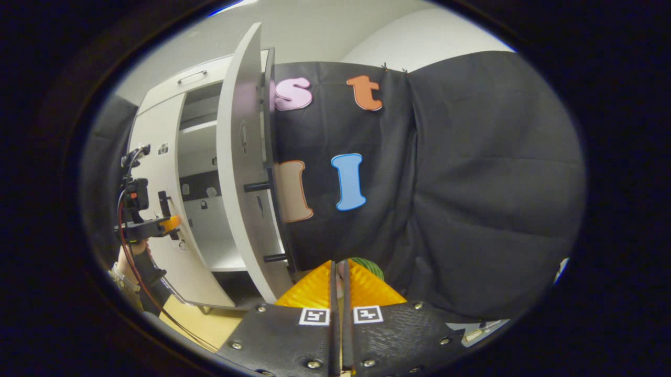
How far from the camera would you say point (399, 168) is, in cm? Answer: 74.3cm
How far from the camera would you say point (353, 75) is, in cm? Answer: 66.2cm
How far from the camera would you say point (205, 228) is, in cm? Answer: 49.2cm
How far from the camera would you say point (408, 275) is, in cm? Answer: 97.5cm
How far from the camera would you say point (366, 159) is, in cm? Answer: 75.4cm
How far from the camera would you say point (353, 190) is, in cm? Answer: 77.0cm
